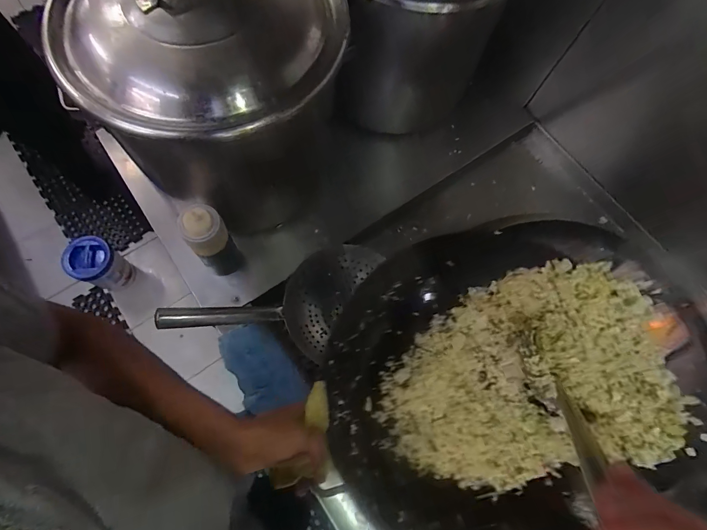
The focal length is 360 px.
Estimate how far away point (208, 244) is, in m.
0.604
